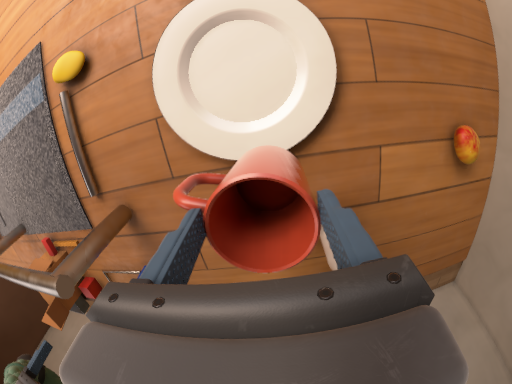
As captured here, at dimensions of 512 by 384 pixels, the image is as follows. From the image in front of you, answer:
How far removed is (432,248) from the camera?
17.00 inches

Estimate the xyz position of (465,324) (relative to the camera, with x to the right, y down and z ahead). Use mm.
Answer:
(1916, 1212, 1113)

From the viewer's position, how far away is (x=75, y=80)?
29.8cm

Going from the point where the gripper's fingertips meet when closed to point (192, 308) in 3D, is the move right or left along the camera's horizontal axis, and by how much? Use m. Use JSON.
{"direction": "left", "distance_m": 0.021}

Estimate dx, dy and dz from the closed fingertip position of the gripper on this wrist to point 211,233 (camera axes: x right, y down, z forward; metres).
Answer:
(-0.034, 0.016, 0.002)

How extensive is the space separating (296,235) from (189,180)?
0.338 ft

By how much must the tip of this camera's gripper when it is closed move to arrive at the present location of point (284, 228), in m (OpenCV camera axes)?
(0.024, 0.020, 0.050)

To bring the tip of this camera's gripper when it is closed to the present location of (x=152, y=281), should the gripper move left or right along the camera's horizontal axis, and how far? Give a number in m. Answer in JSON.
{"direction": "left", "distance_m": 0.048}

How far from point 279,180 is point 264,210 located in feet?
0.38

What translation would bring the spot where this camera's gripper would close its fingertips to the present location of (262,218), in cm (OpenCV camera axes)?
(0.4, 1.3, 7.5)

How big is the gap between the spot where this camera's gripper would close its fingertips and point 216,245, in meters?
0.04

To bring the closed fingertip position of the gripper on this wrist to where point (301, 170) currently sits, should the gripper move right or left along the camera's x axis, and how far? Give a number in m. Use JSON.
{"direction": "right", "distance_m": 0.035}

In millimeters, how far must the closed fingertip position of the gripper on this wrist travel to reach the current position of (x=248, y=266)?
45

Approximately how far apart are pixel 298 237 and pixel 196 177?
0.345 feet

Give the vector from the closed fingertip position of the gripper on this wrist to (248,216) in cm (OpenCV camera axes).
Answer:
(-1.0, 1.1, 7.0)

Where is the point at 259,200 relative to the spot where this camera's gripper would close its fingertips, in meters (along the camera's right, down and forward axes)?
(0.001, -0.005, 0.085)

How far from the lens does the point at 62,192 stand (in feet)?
1.30

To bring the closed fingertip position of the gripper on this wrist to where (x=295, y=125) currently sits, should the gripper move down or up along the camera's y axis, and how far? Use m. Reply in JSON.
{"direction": "up", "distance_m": 0.113}

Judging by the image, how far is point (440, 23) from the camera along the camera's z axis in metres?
0.22

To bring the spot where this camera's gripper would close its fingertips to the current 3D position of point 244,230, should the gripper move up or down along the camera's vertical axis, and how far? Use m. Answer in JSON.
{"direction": "down", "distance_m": 0.021}
